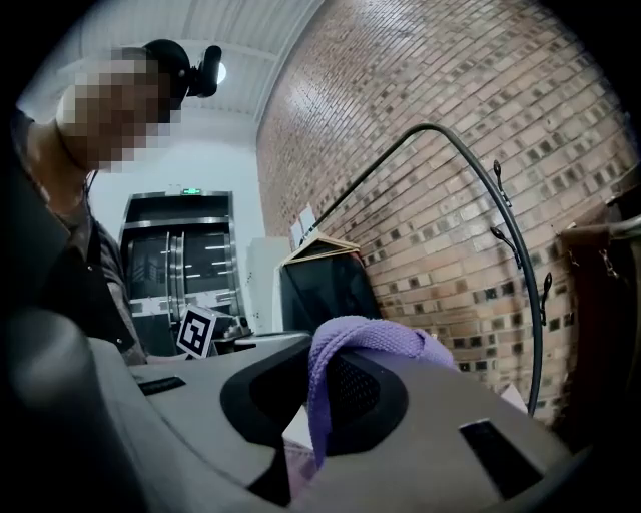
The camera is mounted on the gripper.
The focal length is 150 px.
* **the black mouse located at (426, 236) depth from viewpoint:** Black mouse not visible.
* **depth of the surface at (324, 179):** 113 cm.
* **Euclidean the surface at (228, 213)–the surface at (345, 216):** 221 cm.
